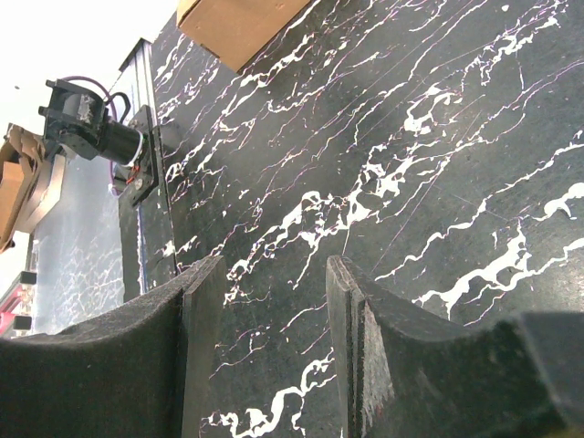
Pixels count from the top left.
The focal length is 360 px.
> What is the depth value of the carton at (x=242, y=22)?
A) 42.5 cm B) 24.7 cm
A
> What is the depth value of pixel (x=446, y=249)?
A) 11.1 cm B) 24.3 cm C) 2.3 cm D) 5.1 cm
B
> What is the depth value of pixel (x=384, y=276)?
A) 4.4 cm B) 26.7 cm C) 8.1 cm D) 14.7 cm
B
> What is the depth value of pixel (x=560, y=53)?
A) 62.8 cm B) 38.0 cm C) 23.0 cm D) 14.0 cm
C
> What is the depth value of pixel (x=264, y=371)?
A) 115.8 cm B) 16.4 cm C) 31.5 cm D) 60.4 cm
C
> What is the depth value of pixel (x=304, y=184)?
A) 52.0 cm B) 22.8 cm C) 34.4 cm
C
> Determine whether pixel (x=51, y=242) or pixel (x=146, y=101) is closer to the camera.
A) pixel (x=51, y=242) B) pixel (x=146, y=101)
B
